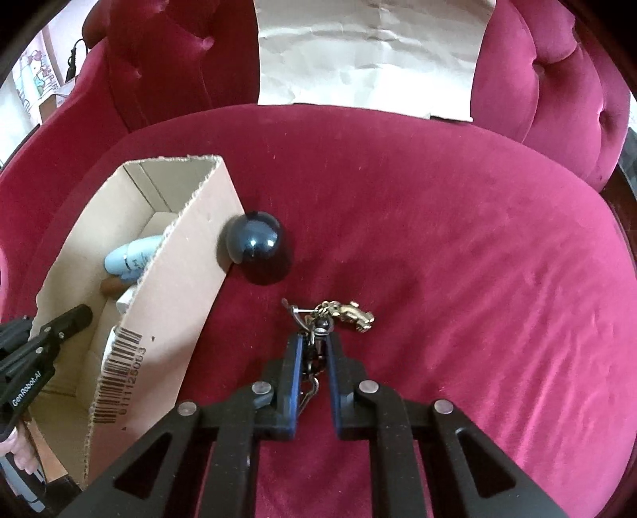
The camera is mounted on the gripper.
**How much farther away does the red cushion at (458,259) sit than the keychain at (329,319)? No need to be exact.**
~3 centimetres

**Is the spot at (126,312) more remote from the camera than the spot at (413,126)? (Y/N)**
N

**Say how far the red cushion at (458,259) is from the keychain at (329,319). No need to be exact.**
~11 centimetres

**Relative to the camera, is the spot at (115,284) nearer than the spot at (268,374)? (Y/N)**
N

**Let me know the depth of the spot at (278,375). No need to be exact.**
~9 centimetres

**How far is the spot at (227,326) from me, looking through this camera? No need to be exact.**
~15 centimetres

**Range to the spot at (411,335)? No need to be exact.**
~14 centimetres

